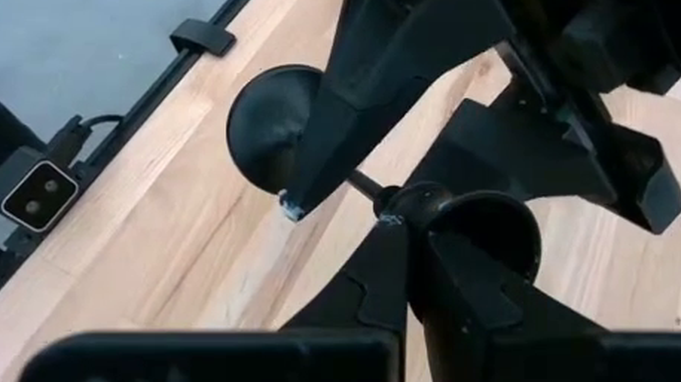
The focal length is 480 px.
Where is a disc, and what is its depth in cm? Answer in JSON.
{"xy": [269, 115], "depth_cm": 15.2}
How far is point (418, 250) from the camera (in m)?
0.09
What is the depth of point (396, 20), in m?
0.14
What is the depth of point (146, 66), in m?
1.62
